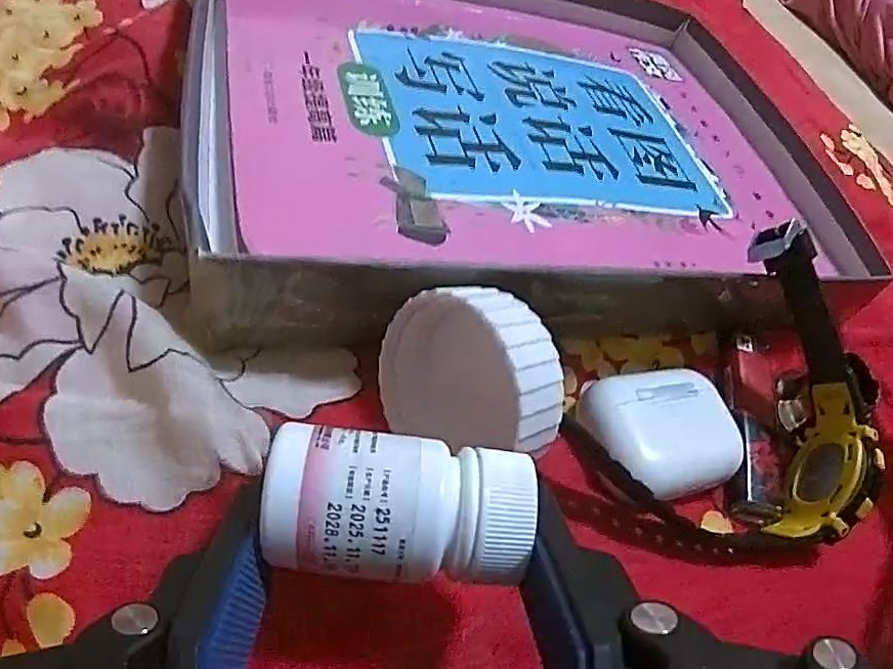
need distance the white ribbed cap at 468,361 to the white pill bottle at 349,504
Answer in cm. Around 5.1 cm.
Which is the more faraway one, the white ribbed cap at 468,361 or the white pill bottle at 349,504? The white ribbed cap.
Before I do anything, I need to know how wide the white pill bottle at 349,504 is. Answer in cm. Around 2.5 cm.
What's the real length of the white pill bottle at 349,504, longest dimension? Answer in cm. Around 4.6 cm.
